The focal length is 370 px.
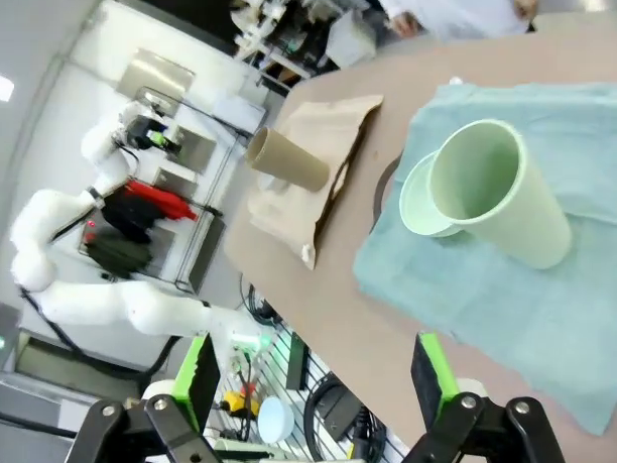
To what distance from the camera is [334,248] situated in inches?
25.63

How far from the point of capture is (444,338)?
0.403m

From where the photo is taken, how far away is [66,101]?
331.3 cm

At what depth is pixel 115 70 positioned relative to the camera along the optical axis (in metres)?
3.493

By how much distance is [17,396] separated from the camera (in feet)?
8.402

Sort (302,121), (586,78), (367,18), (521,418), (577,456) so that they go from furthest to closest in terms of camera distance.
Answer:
(367,18), (302,121), (586,78), (577,456), (521,418)

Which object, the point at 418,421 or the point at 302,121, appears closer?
the point at 418,421

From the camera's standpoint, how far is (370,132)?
679 mm

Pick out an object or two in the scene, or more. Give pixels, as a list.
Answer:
- pale green tumbler (496,198)

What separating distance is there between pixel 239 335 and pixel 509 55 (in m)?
0.921

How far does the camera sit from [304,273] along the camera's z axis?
2.308ft

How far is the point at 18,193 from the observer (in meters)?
3.251

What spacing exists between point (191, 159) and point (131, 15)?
1946mm

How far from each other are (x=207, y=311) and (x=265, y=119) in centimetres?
352.1

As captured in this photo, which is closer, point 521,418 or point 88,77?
point 521,418

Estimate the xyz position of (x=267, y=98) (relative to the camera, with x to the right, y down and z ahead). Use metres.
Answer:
(-0.504, -1.649, 4.315)

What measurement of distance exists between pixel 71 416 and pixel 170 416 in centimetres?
128.0

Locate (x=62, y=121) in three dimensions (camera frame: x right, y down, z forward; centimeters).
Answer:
(-277.3, -125.9, 334.3)
